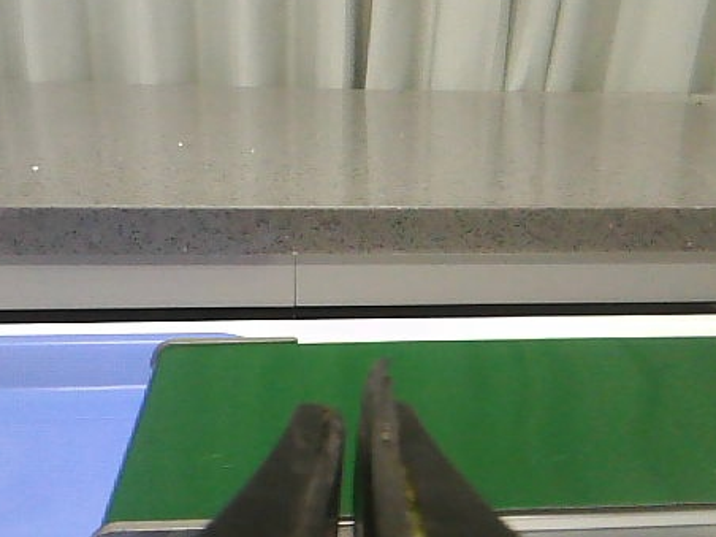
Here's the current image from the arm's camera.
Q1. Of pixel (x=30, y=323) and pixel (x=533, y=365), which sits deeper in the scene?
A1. Pixel (x=30, y=323) is more distant.

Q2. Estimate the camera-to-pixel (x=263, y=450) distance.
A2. I'd say 0.348m.

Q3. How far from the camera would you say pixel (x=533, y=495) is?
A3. Around 0.319m.

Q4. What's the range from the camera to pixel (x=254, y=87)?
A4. Close to 1.157m.

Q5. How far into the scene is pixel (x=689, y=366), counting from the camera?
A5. Approximately 0.425m.

